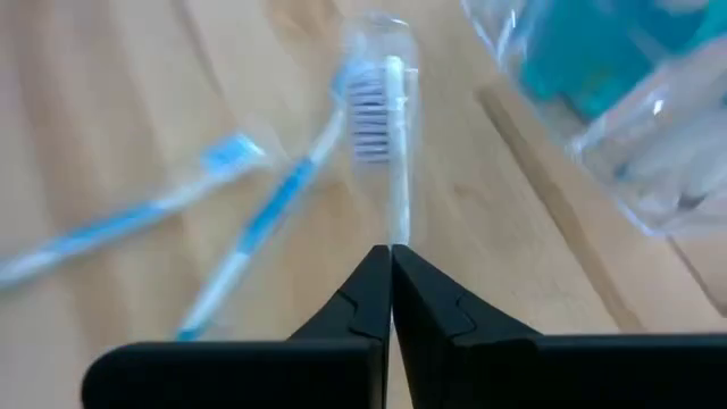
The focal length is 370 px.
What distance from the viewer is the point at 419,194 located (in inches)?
7.68

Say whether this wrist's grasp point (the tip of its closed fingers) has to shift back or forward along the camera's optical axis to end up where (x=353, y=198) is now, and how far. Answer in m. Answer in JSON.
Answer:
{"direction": "forward", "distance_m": 0.088}

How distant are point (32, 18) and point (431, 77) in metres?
0.269

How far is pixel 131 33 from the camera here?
236 millimetres

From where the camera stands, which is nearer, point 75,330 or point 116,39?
point 75,330

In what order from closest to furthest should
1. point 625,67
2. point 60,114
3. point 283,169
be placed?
point 625,67 < point 283,169 < point 60,114

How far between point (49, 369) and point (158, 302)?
6.5 cm

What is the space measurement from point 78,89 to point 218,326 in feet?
0.576

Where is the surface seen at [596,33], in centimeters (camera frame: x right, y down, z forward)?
(10.2, -7.3, 15.8)

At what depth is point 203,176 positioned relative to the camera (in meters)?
0.207

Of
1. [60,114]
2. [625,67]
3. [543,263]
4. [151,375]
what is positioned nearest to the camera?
[151,375]

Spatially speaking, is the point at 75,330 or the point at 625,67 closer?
the point at 625,67

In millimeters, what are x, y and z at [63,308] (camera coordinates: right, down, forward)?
(-161, 58, 197)

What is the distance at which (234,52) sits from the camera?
0.226 m

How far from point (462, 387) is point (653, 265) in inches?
6.92

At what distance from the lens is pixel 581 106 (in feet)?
0.634

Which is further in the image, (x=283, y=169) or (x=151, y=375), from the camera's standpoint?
(x=283, y=169)

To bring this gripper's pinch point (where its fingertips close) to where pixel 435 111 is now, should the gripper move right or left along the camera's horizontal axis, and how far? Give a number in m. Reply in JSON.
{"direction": "right", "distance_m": 0.031}

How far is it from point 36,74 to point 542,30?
303mm

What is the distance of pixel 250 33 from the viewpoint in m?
0.228

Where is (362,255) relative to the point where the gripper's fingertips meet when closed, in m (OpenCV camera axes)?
(-0.010, 0.009, 0.081)

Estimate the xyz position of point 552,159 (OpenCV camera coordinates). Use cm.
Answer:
(10.1, -2.2, 19.3)

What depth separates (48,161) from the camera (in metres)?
0.219

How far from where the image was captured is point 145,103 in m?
0.223

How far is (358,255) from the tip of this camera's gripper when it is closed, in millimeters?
83

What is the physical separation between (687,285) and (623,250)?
3.2cm

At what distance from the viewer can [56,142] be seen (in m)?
0.222
